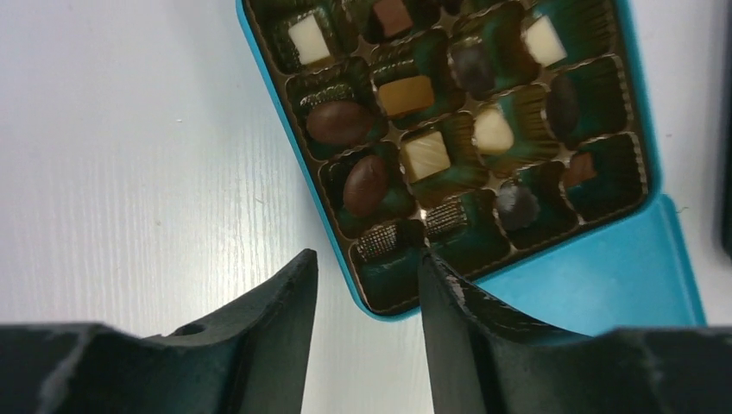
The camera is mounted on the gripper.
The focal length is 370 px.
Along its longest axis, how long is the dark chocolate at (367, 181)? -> 36 millimeters
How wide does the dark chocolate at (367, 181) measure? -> 24 millimeters
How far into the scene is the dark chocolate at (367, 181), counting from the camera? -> 212 millimeters
